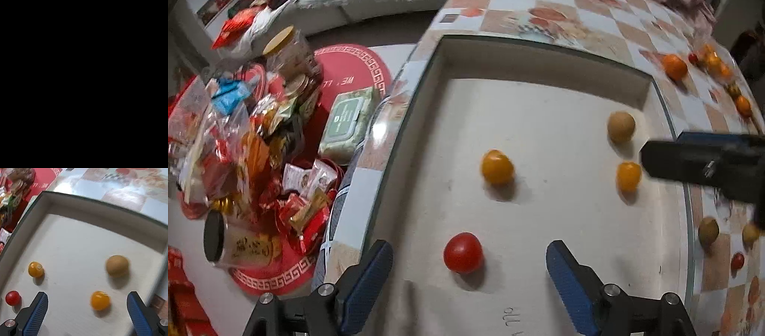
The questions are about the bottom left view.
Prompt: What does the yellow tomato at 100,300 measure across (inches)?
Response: 0.9 inches

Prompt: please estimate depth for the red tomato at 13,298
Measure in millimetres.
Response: 182 millimetres

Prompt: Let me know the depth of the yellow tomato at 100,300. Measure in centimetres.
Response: 15.0 centimetres

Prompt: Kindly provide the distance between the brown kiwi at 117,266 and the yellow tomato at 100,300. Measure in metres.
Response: 0.041 metres

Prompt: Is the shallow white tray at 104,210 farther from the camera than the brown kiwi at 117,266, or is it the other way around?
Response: The shallow white tray

